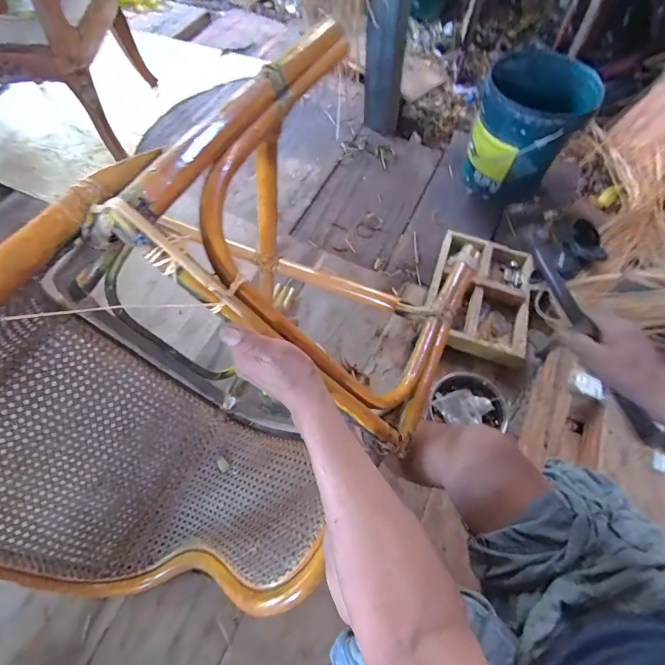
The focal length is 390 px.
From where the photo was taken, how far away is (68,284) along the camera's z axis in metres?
0.580

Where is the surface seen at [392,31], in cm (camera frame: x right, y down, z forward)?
(17.8, -89.4, 115.3)

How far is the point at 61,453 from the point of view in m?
0.664

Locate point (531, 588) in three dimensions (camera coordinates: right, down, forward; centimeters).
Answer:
(23.2, 29.8, 45.3)

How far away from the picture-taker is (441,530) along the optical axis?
0.817m

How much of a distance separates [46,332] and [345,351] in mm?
627

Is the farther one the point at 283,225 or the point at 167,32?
the point at 167,32

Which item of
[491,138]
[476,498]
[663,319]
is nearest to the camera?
[476,498]

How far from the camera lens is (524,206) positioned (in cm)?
124.2

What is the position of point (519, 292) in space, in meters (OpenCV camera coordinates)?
(0.503, -0.107, 1.047)

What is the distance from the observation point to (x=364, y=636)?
0.962ft

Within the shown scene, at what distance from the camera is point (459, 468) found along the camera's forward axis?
22.06 inches

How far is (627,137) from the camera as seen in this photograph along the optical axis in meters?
1.476

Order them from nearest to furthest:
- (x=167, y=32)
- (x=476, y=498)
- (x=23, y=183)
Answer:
1. (x=476, y=498)
2. (x=23, y=183)
3. (x=167, y=32)

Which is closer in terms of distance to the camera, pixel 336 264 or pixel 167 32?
pixel 336 264

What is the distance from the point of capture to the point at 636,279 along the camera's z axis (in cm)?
66.5

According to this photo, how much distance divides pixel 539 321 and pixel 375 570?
0.799 meters

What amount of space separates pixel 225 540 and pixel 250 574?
0.105 metres

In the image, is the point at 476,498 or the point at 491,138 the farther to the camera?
the point at 491,138

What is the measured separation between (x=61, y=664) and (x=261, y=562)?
1.564 ft

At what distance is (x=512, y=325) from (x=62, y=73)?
1.322m

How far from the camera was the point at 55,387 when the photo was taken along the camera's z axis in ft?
2.121

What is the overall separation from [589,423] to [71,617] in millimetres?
1027
